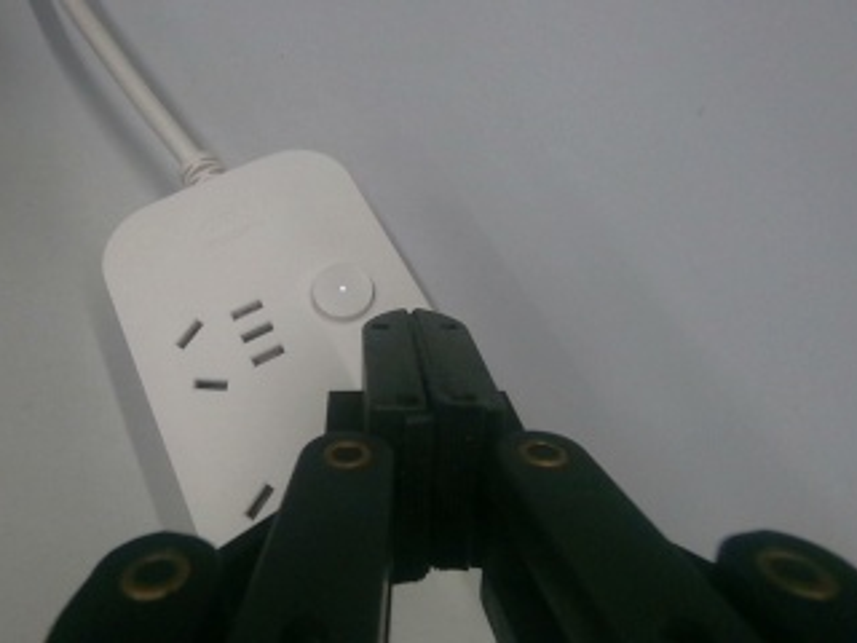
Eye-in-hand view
Locate the lit button and estimate the distance from the camera (m).
<341, 290>, 0.137 meters
Find the power strip. Give the pixel, then the depth in m.
<237, 349>, 0.134 meters
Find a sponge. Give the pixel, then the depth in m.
I can't tell, because I don't see any sponge.
